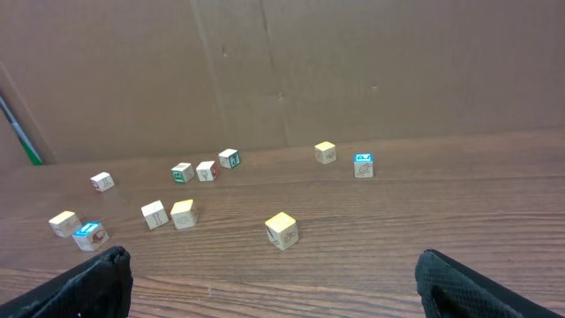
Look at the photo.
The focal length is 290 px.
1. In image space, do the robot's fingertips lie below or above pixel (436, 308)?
above
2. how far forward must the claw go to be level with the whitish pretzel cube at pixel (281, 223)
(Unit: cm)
21.9
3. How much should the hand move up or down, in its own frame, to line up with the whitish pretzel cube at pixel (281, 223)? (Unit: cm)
down: 15.2
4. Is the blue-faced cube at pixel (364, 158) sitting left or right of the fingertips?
right
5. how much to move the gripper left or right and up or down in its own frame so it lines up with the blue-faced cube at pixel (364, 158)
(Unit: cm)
right: 13.4, then down: 12.3
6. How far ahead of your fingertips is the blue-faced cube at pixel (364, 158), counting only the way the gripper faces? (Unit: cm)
35.3
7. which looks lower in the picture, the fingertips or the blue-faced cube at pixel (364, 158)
the fingertips
